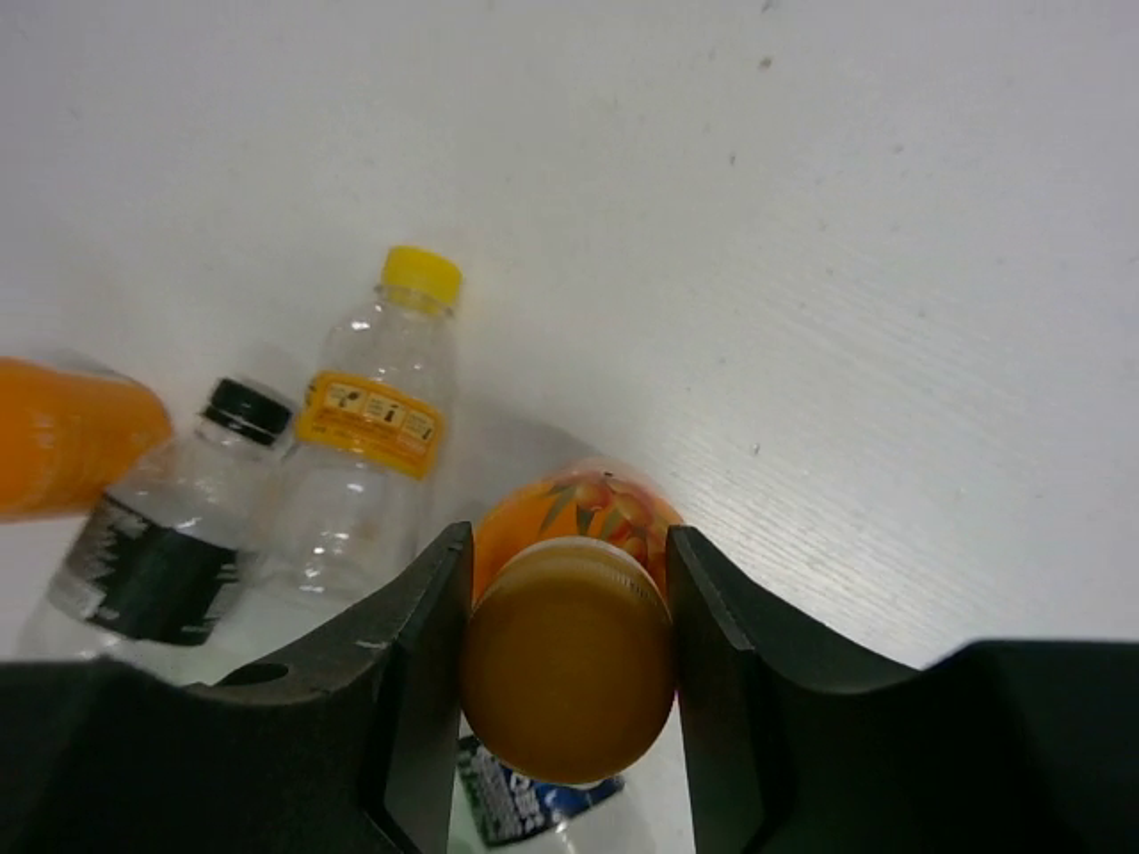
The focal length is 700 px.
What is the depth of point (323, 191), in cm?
31.8
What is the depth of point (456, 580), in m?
0.123
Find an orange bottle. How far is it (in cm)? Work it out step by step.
Location: (77, 427)
Edge pixels: (85, 372), (85, 507)
Apparent size = 507 - 372 = 135 px
Real size ≈ 5.5 cm
Depth = focal length × real size / apparent size = 700 × 5.5 / 135 = 28.5 cm
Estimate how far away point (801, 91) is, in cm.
30.8
